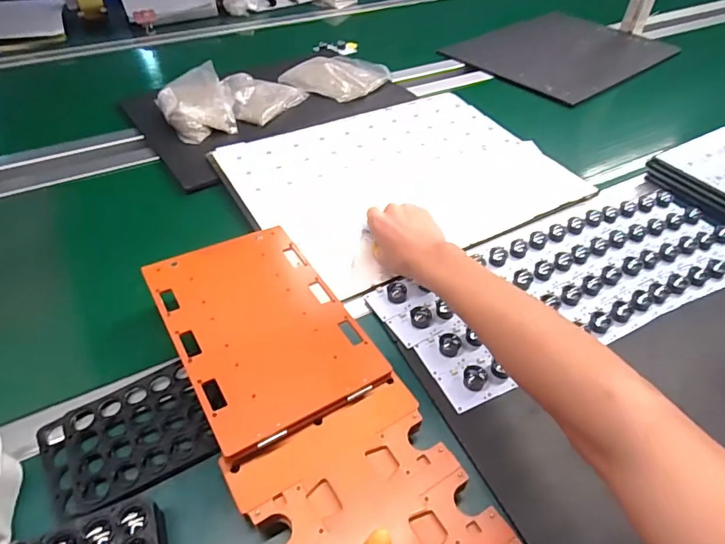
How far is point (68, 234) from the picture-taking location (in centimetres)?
66.7

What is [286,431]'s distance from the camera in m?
0.380

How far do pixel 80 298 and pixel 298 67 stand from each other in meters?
0.591

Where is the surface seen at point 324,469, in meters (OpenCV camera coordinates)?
(-0.031, 0.159, 0.375)

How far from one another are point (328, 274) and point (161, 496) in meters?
0.288

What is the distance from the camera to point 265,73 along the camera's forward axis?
1.314 meters

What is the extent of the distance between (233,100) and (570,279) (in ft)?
2.051

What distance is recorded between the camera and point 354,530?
34.4 centimetres

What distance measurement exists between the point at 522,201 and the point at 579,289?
0.183 m

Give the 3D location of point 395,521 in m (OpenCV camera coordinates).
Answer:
(0.025, 0.187, 0.350)

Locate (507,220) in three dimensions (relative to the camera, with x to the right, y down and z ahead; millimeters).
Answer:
(199, -70, 644)

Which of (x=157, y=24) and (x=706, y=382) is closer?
(x=706, y=382)

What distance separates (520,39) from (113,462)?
1.114 m

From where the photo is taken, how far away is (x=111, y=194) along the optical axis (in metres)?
0.690

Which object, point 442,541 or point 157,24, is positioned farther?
point 157,24

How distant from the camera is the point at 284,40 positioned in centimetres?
130.6

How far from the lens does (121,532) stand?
33.7 cm

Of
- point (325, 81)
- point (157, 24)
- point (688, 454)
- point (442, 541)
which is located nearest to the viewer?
point (688, 454)

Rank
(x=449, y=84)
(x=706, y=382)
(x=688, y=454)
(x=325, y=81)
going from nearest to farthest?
(x=688, y=454), (x=706, y=382), (x=325, y=81), (x=449, y=84)

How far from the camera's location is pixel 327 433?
39.4cm

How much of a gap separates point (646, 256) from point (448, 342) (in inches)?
11.61

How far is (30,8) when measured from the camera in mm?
1238
